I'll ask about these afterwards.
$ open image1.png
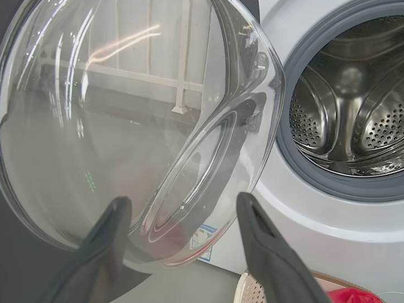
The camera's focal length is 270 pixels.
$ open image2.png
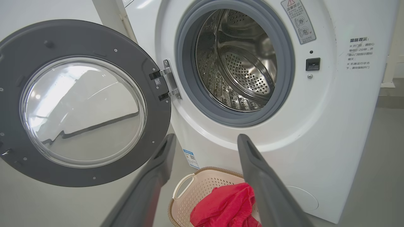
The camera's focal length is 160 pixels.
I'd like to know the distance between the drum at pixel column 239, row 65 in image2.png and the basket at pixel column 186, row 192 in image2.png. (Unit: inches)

19.8in.

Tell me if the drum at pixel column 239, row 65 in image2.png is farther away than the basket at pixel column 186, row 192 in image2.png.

Yes.

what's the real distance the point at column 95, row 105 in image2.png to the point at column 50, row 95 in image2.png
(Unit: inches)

3.7in.

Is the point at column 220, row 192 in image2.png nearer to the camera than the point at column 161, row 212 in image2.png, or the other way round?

The point at column 220, row 192 in image2.png.

